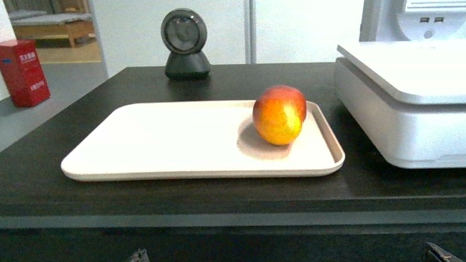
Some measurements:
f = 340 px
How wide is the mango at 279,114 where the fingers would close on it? 61 millimeters.
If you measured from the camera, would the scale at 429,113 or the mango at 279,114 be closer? The scale.
